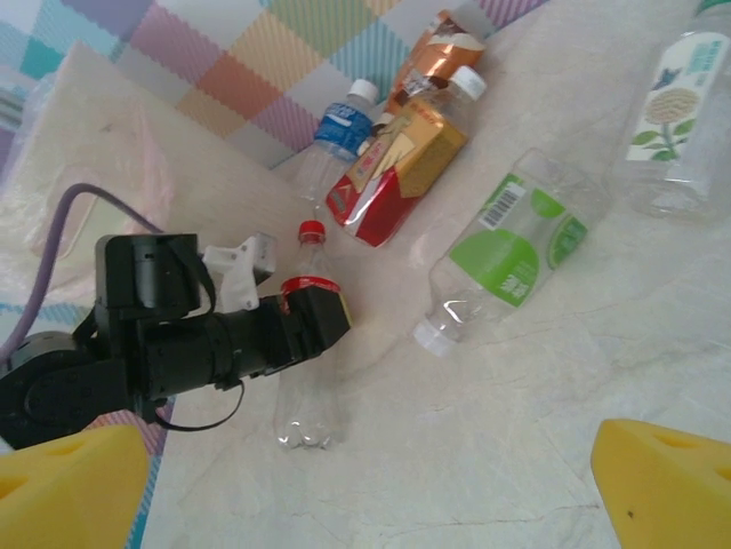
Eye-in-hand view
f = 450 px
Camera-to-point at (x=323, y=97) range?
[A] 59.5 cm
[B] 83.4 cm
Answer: A
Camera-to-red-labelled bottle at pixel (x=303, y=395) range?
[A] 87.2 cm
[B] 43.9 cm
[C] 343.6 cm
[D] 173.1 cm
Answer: B
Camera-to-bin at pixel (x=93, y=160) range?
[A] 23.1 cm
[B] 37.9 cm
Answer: B
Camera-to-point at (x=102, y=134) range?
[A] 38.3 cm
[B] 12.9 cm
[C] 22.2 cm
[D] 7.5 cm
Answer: A
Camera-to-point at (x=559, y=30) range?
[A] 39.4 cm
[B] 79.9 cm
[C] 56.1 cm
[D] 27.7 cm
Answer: A
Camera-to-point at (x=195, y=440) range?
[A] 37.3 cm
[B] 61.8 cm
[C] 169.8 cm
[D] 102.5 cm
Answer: B
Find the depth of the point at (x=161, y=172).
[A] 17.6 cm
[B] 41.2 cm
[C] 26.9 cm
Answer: B
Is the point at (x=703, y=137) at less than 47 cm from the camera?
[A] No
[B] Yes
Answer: B
